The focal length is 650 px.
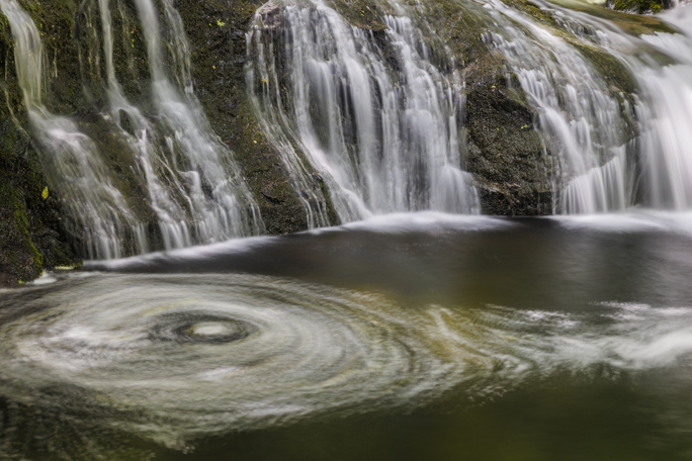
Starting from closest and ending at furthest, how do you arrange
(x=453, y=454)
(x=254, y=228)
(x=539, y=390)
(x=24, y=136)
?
1. (x=453, y=454)
2. (x=539, y=390)
3. (x=24, y=136)
4. (x=254, y=228)

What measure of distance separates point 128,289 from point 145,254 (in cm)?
88

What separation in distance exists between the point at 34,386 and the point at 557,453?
220 centimetres

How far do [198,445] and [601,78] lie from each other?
6.44 meters

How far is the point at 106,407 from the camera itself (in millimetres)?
2791

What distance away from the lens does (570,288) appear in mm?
4436

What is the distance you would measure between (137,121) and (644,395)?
14.7ft

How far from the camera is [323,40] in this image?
21.7 ft

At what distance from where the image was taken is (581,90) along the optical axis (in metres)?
7.11

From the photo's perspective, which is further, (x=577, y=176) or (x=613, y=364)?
(x=577, y=176)

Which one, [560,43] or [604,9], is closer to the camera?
[560,43]

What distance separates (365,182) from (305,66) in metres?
1.30

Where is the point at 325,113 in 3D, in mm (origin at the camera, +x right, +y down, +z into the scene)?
(-201, -1177, 6615)

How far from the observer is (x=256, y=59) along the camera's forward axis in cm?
642

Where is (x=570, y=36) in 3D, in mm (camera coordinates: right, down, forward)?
(2812, -2433, 7969)

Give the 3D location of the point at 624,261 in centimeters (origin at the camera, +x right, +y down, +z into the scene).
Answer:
(225, 25, 510)

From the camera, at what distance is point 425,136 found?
679cm

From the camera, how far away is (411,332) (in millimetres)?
3611

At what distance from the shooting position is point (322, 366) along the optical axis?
316 cm

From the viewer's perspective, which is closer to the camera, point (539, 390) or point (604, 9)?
point (539, 390)

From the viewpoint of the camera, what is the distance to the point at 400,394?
289 centimetres

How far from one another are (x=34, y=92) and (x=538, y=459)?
4704 mm

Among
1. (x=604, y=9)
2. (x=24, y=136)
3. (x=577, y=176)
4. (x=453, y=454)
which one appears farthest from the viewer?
(x=604, y=9)
